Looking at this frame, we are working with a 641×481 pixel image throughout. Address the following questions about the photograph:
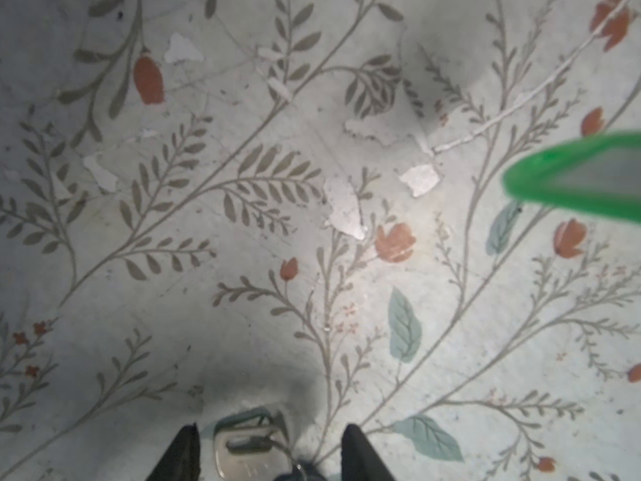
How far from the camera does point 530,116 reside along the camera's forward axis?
4.32 inches

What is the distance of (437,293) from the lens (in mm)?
113

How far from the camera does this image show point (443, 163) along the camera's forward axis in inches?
4.17

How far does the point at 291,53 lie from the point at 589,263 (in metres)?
0.112

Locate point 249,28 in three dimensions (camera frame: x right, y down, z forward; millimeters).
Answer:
(-19, -51, 87)

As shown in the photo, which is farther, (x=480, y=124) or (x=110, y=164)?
(x=480, y=124)

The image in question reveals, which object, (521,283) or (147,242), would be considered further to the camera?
(521,283)

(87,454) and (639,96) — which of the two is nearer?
(87,454)

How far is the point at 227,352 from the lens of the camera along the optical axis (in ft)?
0.328

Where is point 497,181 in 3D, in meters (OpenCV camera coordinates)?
(0.051, -0.016, 0.111)

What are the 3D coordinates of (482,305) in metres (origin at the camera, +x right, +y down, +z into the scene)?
(0.051, 0.020, 0.118)

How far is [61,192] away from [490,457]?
0.531 feet

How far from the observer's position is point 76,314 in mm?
87

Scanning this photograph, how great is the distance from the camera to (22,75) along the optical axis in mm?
75

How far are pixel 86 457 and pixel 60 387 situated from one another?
24 mm

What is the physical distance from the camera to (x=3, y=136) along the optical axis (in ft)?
0.248

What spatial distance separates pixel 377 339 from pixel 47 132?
10.9 centimetres

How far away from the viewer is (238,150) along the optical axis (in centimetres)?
9.1

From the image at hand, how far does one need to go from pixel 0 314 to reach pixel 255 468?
9.0 centimetres

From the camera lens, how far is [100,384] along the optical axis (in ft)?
0.302

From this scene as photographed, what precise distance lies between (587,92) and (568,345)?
0.246ft
